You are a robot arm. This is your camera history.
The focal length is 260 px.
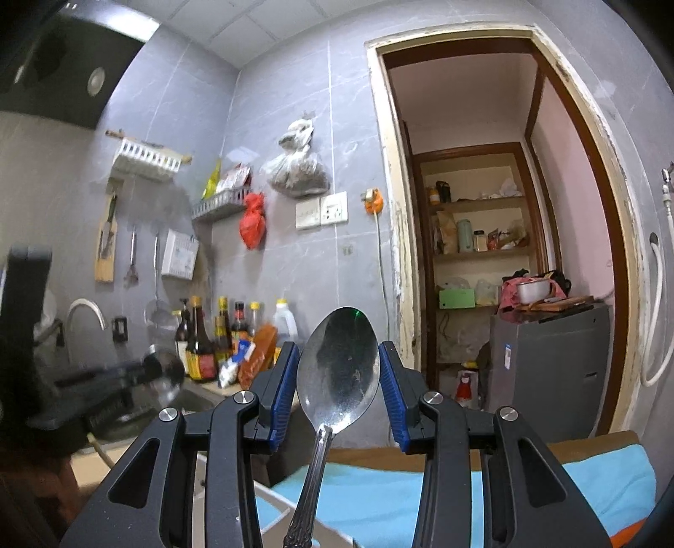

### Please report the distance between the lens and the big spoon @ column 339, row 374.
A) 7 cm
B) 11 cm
B

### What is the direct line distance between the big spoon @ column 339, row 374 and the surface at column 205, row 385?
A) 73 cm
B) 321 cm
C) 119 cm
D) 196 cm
A

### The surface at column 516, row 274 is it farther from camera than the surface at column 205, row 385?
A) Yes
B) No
A

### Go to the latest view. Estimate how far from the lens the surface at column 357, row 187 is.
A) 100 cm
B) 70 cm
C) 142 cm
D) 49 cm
B

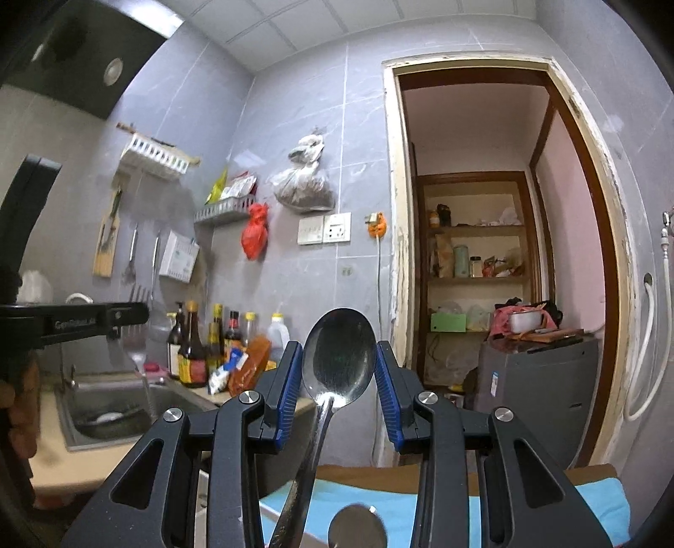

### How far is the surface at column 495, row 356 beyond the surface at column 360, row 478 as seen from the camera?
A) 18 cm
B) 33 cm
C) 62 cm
C

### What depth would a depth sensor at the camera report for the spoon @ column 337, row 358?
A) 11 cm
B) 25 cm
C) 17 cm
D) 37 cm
A

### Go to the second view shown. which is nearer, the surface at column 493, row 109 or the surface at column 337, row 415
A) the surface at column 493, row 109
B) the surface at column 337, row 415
B

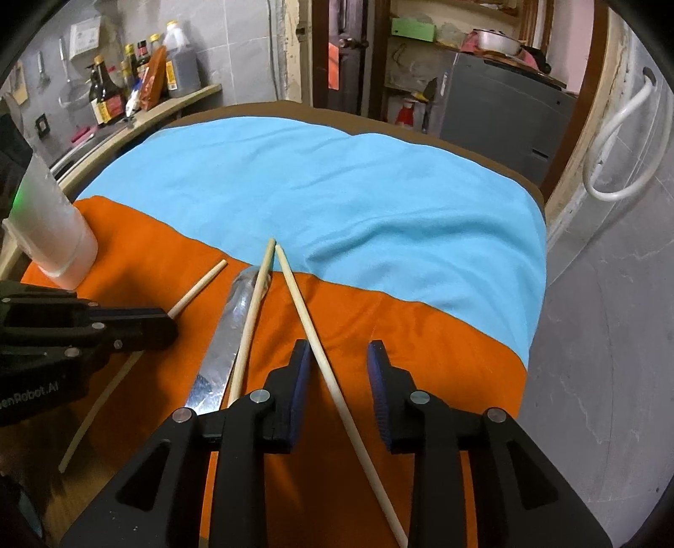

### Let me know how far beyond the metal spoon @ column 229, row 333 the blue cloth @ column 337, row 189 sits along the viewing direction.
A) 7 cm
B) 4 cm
B

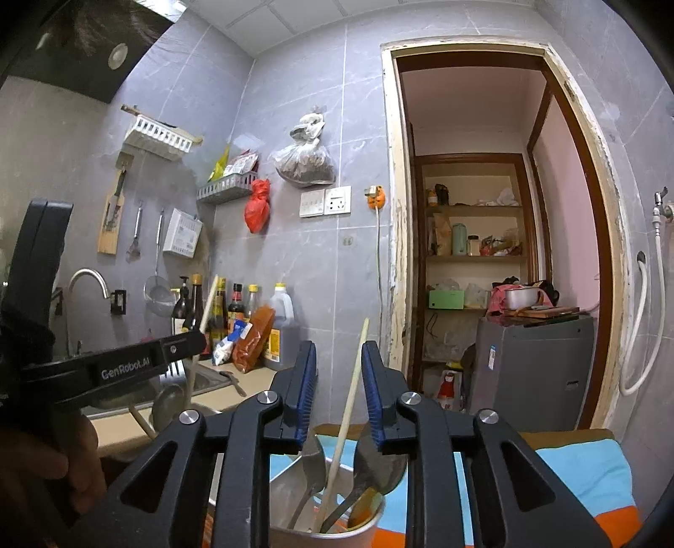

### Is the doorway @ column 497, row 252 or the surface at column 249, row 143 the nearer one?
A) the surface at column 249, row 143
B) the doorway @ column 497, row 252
A

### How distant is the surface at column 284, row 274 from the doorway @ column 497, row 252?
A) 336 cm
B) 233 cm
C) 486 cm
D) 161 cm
D

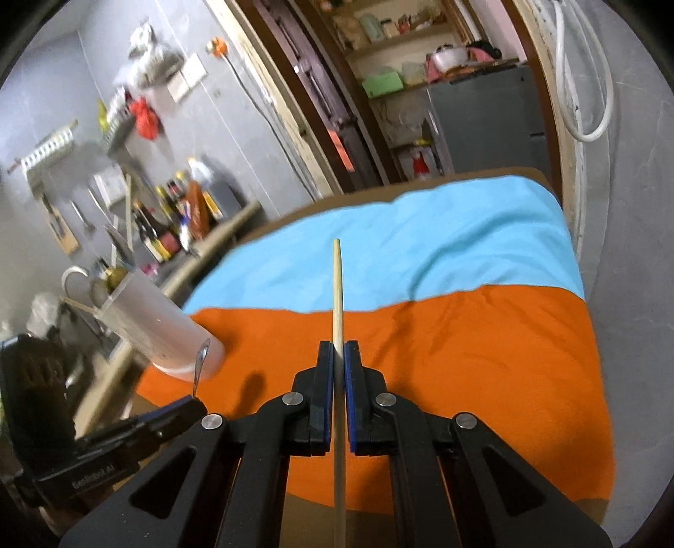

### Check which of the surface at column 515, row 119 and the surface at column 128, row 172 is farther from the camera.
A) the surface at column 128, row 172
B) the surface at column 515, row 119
A

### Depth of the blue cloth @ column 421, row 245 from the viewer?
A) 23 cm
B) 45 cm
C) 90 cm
A

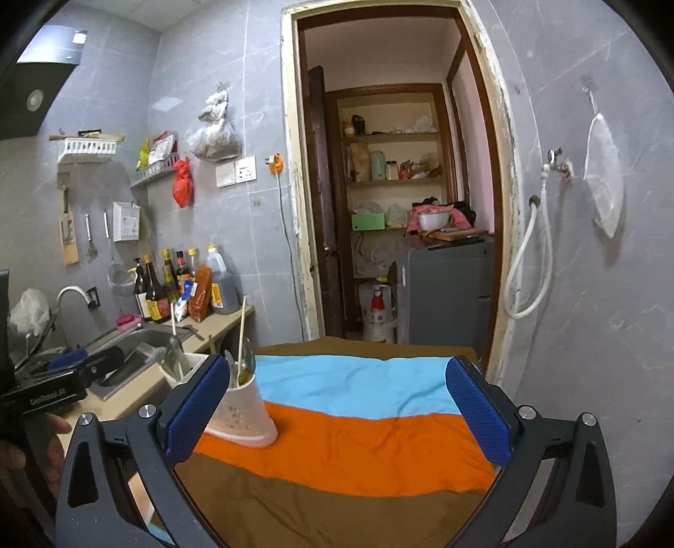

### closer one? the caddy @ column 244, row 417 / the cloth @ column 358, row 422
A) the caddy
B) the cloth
A

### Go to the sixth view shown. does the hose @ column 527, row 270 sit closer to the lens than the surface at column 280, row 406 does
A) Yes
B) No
B

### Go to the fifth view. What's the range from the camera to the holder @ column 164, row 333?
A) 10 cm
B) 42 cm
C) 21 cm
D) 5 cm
C

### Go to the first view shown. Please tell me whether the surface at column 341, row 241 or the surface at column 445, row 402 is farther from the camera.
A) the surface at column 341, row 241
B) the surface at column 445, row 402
A

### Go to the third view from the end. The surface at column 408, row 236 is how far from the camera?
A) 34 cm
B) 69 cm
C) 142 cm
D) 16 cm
B

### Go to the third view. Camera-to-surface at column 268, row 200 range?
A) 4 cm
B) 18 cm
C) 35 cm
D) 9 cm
B

